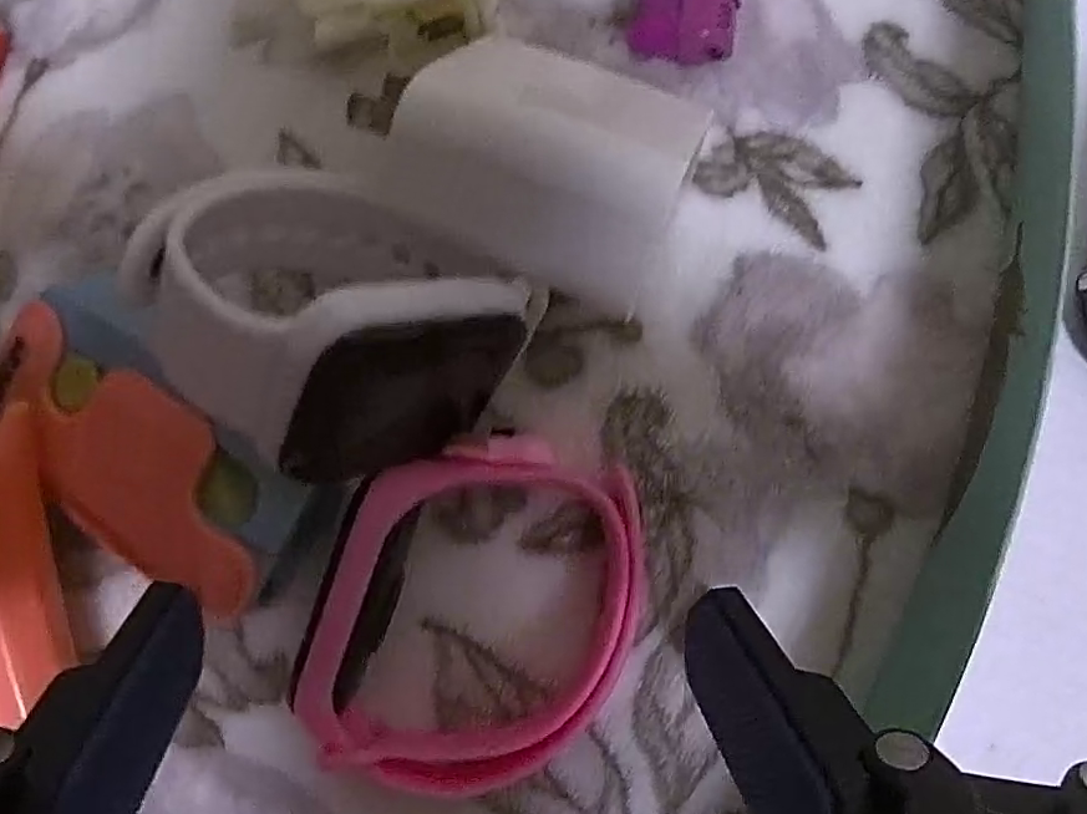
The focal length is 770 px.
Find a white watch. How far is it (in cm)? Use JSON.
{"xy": [406, 336], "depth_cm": 9.9}
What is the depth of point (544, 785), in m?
0.122
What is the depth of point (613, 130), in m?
0.102
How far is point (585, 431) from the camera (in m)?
0.131
